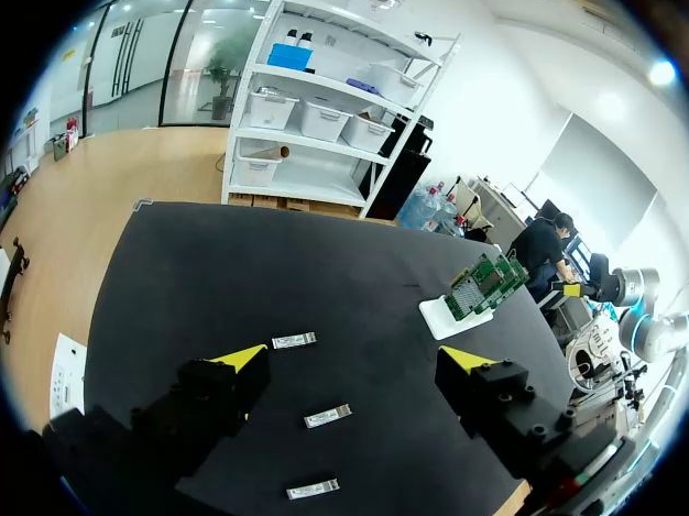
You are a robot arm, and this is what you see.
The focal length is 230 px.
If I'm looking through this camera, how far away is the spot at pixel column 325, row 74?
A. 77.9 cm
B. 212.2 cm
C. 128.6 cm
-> C. 128.6 cm
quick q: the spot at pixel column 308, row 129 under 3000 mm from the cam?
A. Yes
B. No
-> A. Yes
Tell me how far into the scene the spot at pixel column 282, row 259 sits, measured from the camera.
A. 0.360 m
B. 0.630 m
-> A. 0.360 m
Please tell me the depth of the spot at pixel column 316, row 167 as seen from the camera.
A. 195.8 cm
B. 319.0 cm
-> A. 195.8 cm
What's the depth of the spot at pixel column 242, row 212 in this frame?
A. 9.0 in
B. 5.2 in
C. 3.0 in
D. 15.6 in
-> D. 15.6 in
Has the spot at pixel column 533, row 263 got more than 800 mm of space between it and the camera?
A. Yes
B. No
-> A. Yes
